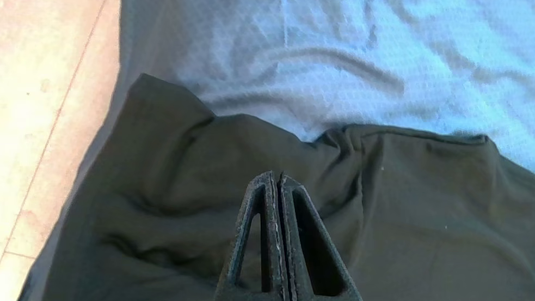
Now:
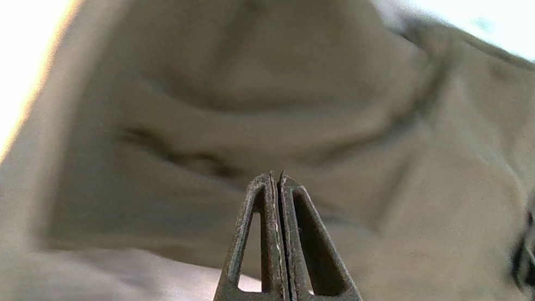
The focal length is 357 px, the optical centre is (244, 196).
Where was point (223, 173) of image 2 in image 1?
[176, 262]
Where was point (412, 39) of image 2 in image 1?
[330, 141]
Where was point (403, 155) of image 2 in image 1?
[345, 232]
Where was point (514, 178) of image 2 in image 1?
[499, 238]
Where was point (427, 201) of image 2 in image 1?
[390, 269]
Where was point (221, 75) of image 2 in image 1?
[170, 191]
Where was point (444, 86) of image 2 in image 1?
[379, 170]
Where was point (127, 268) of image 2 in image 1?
out of view
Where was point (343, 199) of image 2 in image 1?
hidden
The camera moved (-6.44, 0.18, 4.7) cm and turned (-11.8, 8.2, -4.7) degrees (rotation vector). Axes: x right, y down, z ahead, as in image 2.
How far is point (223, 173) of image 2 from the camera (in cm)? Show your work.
In image 1: (176, 262)
Lens distortion: small
Without the rotation = (176, 262) rotated by (11.8, -8.2, 4.7) degrees = (120, 181)
Disparity in x = 120 - 223 = -103 px
Pixels from centre = 120 - 244 = -124 px
Depth = (focal length × move right - pixels from centre × move ahead) / disparity = (357 × (-6.44) - (-124) × 4.7) / (-103) = (-2299.08 - (-582.8)) / (-103) = -1716.28 / (-103) = 16.7 cm
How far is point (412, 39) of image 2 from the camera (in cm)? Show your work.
In image 1: (330, 141)
Lens distortion: small
Without the rotation = (330, 141) rotated by (11.8, -8.2, 4.7) degrees = (288, 70)
Disparity in x = 288 - 412 = -124 px
Pixels from centre = 288 - 244 = 44 px
Depth = (focal length × move right - pixels from centre × move ahead) / disparity = (357 × (-6.44) - 44 × 4.7) / (-124) = (-2299.08 - 206.8) / (-124) = -2505.88 / (-124) = 20.2 cm
